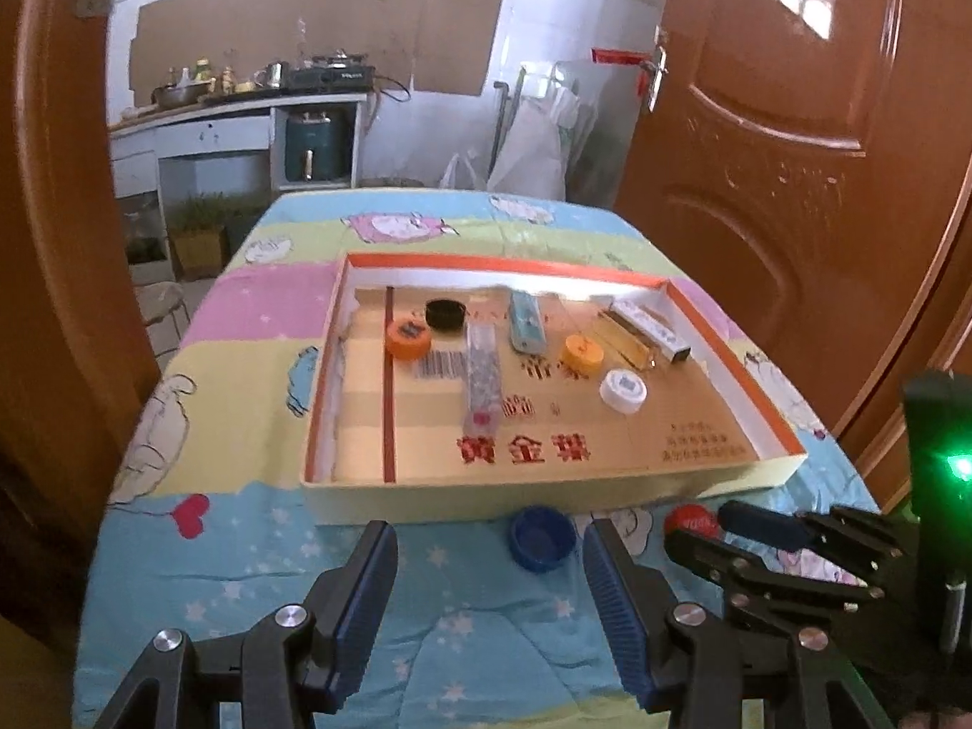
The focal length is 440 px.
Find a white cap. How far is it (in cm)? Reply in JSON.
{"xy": [622, 389], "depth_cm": 27.5}
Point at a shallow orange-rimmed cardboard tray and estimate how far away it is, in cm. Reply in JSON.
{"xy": [388, 450], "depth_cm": 22.6}
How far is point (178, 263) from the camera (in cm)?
142.9
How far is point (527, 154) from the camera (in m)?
1.32
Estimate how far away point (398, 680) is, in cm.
14.7
